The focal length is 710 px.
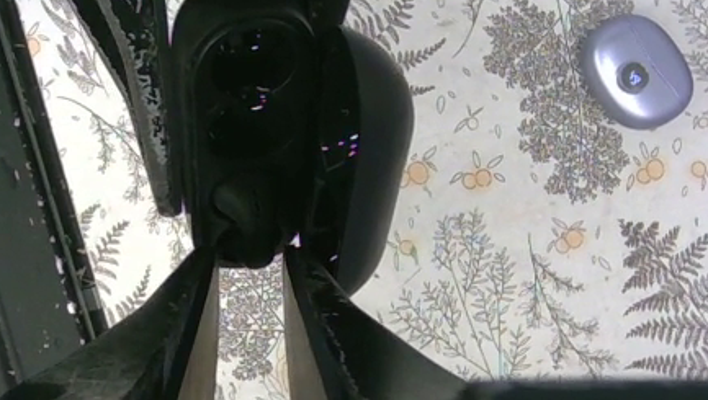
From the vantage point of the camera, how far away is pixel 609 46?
397mm

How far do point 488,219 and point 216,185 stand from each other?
0.297 m

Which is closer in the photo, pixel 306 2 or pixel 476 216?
pixel 306 2

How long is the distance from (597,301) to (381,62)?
0.338 m

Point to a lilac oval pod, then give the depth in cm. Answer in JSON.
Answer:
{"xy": [636, 71], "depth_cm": 39.5}

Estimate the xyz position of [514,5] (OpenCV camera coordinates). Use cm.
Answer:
(8.9, -11.1, 41.4)

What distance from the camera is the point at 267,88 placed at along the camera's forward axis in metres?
0.125

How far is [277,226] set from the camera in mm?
145

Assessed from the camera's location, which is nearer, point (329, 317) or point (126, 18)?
point (329, 317)

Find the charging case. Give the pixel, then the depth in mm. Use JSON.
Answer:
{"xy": [247, 103], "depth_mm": 126}

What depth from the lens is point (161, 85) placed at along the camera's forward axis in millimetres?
130

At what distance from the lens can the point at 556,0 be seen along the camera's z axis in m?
0.416

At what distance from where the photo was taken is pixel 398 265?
1.349ft

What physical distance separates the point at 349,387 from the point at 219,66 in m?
0.063

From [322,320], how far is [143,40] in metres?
0.063

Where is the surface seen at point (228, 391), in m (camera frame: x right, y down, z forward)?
(-0.073, 0.110, 0.404)

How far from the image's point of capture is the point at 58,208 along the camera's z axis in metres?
0.393

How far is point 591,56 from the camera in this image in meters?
0.401
